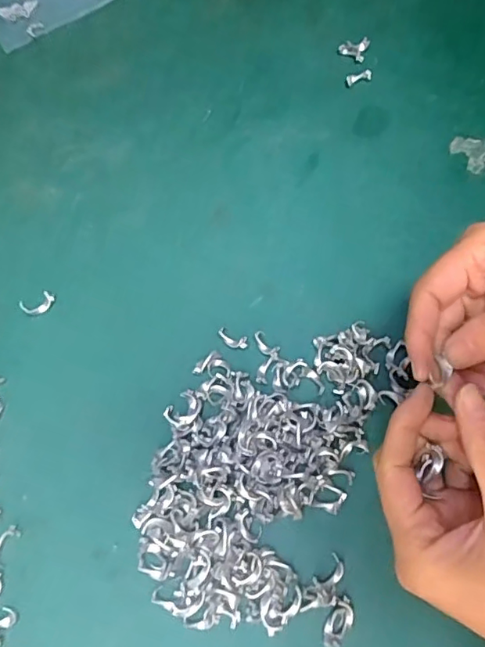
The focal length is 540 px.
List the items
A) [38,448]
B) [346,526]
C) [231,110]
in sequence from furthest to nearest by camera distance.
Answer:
[231,110] → [38,448] → [346,526]

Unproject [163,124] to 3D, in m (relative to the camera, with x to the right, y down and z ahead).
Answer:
(-0.057, -0.149, 0.402)

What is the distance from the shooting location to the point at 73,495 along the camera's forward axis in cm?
32.5

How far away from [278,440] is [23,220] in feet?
0.756

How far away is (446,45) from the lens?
0.390m

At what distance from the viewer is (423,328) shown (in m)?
0.233

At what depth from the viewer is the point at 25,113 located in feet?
1.370

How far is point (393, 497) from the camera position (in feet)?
0.715

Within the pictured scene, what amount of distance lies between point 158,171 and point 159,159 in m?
0.011

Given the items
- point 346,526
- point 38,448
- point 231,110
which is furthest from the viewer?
point 231,110

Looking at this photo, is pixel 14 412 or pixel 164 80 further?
pixel 164 80

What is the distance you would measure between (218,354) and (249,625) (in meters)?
0.148

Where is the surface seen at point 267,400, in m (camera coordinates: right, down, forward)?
(0.016, 0.044, 0.320)

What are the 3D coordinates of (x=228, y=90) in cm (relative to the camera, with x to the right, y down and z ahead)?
(-1.0, -17.9, 40.6)

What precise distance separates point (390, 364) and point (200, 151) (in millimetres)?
204

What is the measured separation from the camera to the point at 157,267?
36.4cm

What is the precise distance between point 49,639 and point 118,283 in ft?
0.662

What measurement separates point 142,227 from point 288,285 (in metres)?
0.108

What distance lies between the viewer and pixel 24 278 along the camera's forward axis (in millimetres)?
369

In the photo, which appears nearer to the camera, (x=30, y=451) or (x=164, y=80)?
(x=30, y=451)

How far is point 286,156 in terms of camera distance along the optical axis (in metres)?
0.380

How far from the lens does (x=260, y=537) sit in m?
0.303

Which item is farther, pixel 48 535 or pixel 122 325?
pixel 122 325
